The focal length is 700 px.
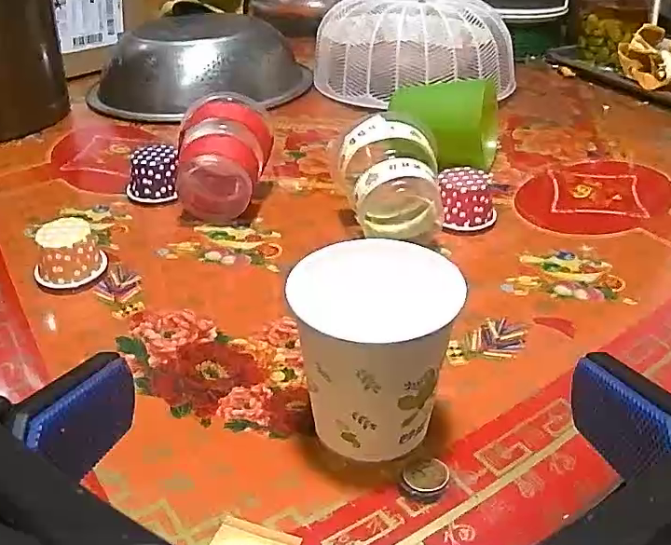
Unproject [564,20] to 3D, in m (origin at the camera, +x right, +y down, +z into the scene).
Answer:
(0.307, -0.333, 0.848)

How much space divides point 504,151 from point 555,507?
1.275ft

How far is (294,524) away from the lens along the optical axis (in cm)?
27.5

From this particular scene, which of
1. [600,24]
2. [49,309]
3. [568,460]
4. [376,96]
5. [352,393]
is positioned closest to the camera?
[352,393]

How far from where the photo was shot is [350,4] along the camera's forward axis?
706 mm

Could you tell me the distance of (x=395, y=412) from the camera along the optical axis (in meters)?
0.274

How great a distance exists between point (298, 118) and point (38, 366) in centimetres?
38.9

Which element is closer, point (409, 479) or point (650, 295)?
point (409, 479)

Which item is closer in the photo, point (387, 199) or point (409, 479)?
point (409, 479)

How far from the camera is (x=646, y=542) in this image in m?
0.064

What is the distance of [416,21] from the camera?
0.651 m

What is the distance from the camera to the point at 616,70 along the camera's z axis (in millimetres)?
769

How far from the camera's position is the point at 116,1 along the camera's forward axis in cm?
78.7

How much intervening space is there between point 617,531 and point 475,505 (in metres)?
0.231

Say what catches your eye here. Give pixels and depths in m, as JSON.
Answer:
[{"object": "coin", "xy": [423, 478], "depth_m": 0.289}, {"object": "red flowered table", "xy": [594, 285], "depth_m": 0.421}, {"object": "white paper cup", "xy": [375, 352], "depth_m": 0.251}]

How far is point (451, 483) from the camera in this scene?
293 mm

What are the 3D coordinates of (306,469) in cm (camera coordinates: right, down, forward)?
(-1.3, 8.8, 30.2)

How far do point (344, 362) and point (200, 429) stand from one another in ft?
0.333
